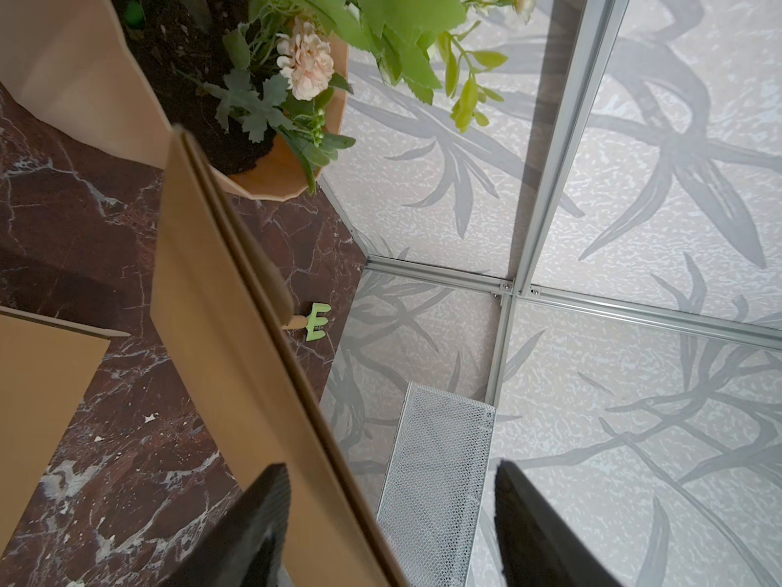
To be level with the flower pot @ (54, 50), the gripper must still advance 13 cm.
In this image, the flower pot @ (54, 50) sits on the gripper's left.
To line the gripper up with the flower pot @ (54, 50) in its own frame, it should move 16 cm to the left and 11 cm up.
